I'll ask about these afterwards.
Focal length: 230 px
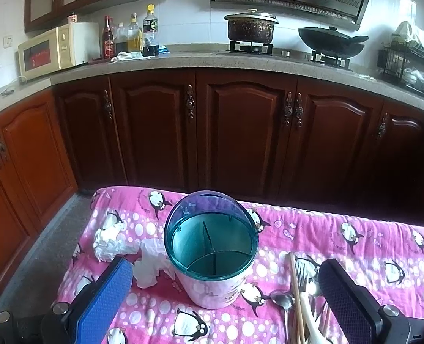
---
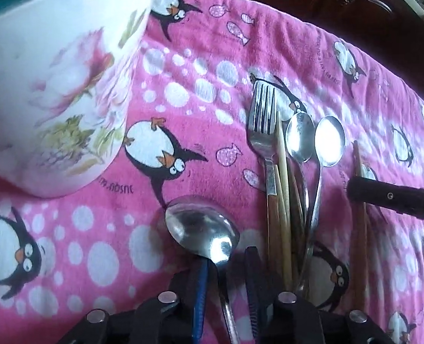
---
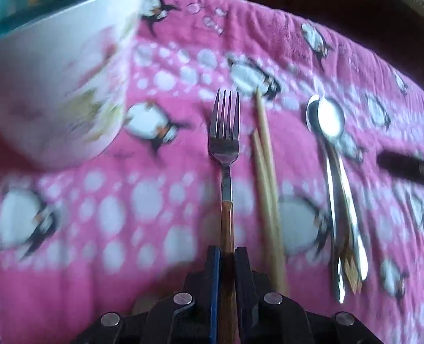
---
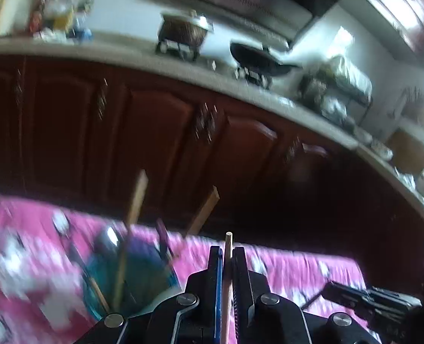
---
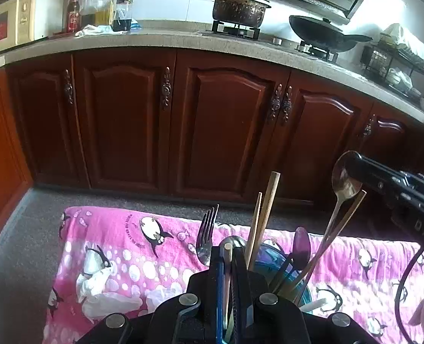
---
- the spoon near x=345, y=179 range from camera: 18 cm.
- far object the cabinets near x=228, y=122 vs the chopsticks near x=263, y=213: The cabinets.
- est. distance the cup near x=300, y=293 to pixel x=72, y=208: 39 cm.
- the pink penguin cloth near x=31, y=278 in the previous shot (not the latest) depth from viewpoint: 26 cm.
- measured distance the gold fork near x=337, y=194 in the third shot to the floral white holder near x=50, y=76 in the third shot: 21 cm.
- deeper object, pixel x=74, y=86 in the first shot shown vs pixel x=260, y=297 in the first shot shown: Pixel x=74, y=86 in the first shot shown.
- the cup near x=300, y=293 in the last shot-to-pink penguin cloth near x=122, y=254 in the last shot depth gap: 10 cm.
